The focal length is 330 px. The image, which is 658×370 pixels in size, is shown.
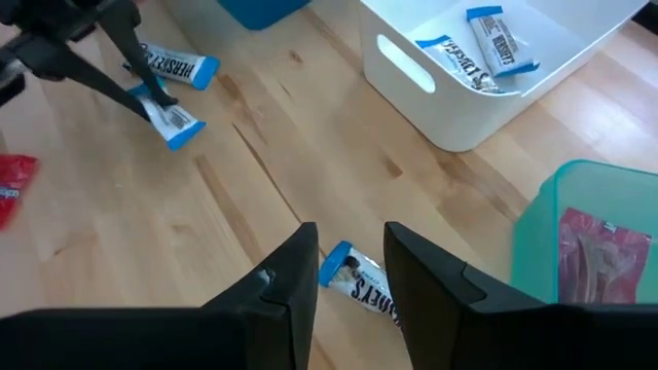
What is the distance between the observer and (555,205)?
0.568 ft

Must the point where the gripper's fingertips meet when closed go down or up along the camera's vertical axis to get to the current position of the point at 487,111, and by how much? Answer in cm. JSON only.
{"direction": "up", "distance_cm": 6.2}

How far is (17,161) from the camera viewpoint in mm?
277

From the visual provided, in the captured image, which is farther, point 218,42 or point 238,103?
point 218,42

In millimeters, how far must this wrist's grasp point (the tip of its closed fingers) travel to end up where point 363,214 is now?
138

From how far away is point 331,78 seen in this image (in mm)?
301

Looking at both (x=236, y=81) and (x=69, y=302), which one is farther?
(x=236, y=81)

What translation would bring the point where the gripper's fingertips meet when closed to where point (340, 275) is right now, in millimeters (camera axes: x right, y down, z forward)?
(-2, 42, 110)

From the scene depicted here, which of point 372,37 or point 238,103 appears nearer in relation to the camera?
point 372,37

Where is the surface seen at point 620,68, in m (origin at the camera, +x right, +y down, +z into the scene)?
(0.253, -0.100, 0.286)

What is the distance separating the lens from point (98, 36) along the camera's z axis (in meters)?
0.34

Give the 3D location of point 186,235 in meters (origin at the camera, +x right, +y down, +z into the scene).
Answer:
(-0.105, 0.039, 0.247)

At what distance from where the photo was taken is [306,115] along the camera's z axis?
11.25 inches

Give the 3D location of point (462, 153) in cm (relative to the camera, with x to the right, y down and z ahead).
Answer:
(10.5, -2.4, 26.2)

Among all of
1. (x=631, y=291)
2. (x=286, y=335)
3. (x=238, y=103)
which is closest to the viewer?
(x=286, y=335)

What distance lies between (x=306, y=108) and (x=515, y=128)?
172 millimetres

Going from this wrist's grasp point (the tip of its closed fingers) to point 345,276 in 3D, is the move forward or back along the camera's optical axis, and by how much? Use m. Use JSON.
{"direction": "forward", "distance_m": 0.107}

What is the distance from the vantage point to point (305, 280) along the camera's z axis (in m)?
0.07

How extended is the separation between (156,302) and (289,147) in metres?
0.15

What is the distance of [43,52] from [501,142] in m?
0.34

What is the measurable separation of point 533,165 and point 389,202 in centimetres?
11.5

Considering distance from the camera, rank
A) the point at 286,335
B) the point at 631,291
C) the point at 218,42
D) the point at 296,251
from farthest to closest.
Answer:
the point at 218,42
the point at 631,291
the point at 296,251
the point at 286,335

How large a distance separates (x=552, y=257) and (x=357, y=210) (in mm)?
124

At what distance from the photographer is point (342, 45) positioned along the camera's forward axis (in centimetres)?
31.7

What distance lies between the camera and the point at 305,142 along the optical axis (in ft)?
0.90

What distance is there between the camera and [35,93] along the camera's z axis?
0.32 metres

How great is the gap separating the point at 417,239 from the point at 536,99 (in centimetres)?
23.8
